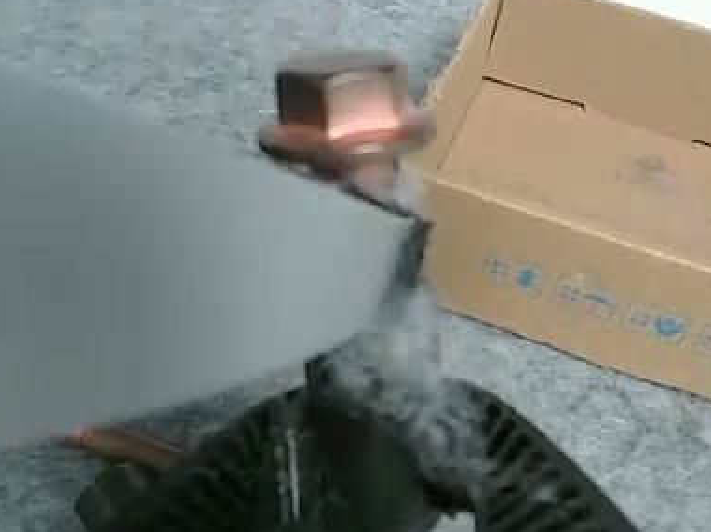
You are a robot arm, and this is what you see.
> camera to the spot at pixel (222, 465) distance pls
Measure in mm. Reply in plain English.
The camera sees the spot at pixel (222, 465) at a depth of 104mm.
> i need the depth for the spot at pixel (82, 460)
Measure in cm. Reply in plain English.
The spot at pixel (82, 460) sits 22.6cm from the camera.
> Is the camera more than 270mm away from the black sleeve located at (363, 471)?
no
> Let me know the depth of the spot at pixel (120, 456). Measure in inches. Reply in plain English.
The range from the camera to the spot at pixel (120, 456) is 8.7in.
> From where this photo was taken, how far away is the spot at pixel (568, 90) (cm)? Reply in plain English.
The camera sees the spot at pixel (568, 90) at a depth of 36.8cm.
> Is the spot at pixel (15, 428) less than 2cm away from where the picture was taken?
no
